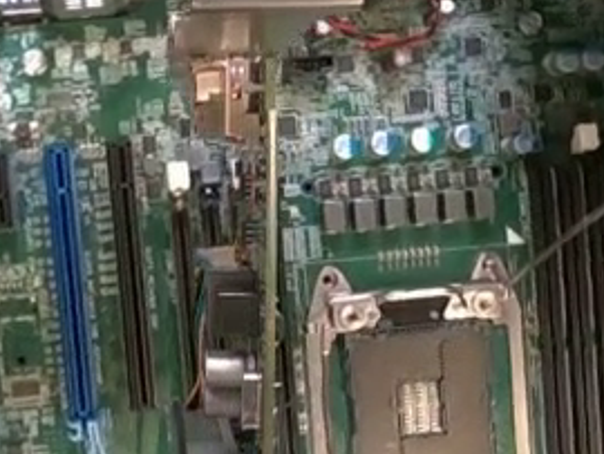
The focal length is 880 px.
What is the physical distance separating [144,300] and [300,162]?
71 mm

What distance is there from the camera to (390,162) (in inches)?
12.23

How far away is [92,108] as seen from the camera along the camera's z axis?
291mm

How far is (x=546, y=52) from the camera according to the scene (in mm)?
324

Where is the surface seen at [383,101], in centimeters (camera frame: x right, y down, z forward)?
(2.7, -4.2, 31.1)

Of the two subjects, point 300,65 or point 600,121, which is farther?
point 600,121

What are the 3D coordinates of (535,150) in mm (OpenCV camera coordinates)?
(78, -26, 320)

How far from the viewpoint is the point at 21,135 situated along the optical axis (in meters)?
0.285

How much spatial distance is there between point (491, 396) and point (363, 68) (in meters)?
0.122

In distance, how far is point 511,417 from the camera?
0.319 m

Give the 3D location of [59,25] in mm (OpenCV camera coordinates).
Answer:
(-81, -68, 290)

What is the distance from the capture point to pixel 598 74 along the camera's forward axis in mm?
327

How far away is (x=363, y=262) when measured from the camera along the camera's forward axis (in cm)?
30.9

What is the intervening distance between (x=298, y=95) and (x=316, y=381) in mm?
97

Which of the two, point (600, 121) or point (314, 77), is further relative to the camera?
point (600, 121)

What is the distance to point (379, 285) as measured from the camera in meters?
0.310

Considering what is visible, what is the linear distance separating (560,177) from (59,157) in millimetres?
170

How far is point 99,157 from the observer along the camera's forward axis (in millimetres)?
291

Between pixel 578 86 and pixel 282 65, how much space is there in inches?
4.06

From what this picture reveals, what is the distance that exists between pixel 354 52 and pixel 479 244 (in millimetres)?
79
